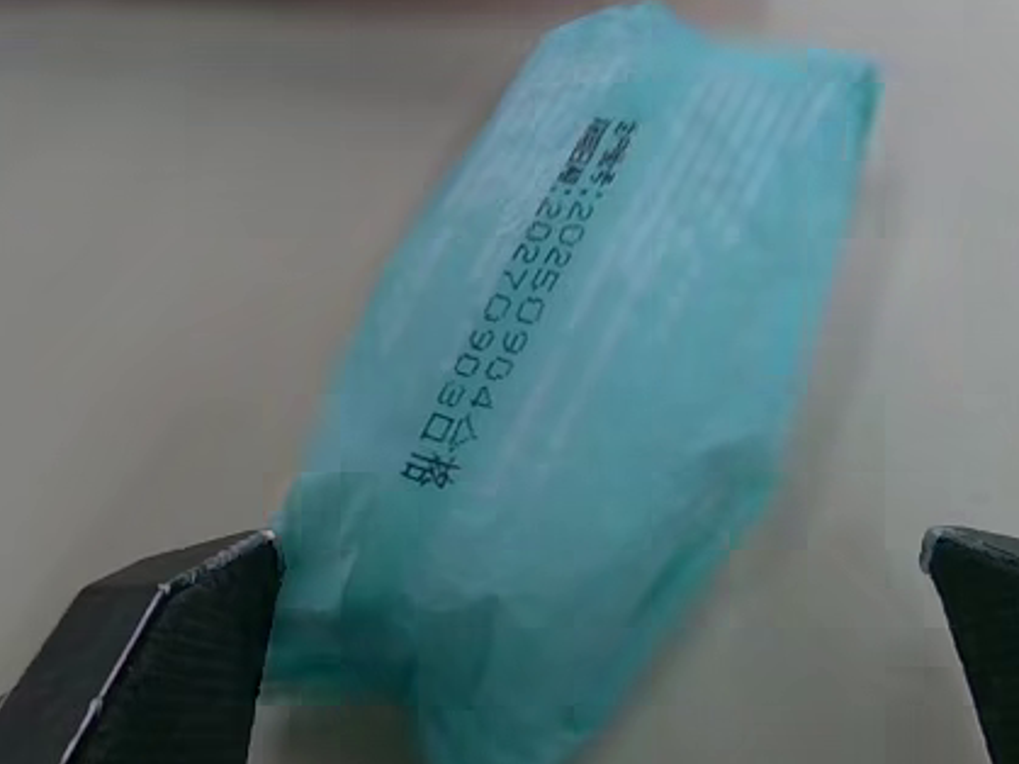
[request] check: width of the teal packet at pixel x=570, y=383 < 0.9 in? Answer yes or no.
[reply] no
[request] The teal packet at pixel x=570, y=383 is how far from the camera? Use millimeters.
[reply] 105 mm
